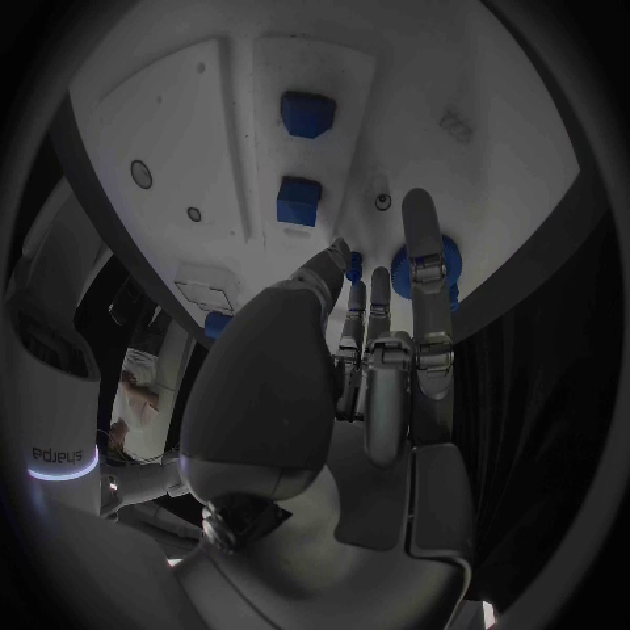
How far apart, point to point, are the spot at (290, 239) and the spot at (222, 231) (mm)? Answer in JSON.
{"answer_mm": 56}
Compared to the spot at (395, 127), how much farther from the lens is the spot at (222, 231) (mm)? Answer in JSON.
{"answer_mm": 58}
camera to the spot at (456, 261) distance pls
[mm] Answer in JSON.
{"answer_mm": 112}
If I'm looking through this camera, how far away is the spot at (293, 253) (mm)? Answer in JSON.
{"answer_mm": 138}
